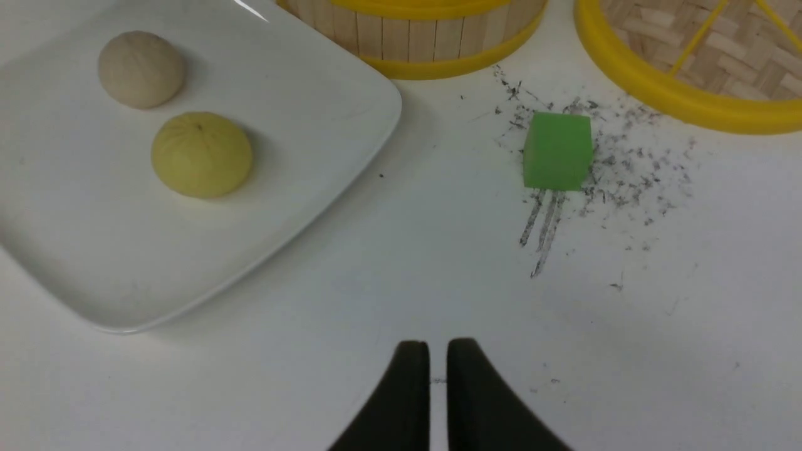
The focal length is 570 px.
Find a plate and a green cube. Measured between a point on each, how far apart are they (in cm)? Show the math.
Plate: pixel (132, 249), depth ≈ 33.0 cm
Green cube: pixel (558, 148), depth ≈ 34.1 cm
Difference across the image ≈ 25.6 cm
Depth difference = 34.1 - 33.0 = 1.1 cm
Distance = √(difference across the image² + depth difference²) = √(25.6² + 1.1²) = 25.6 cm
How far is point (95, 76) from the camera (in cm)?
39.9
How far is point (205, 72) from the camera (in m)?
0.402
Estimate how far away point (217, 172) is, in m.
0.325
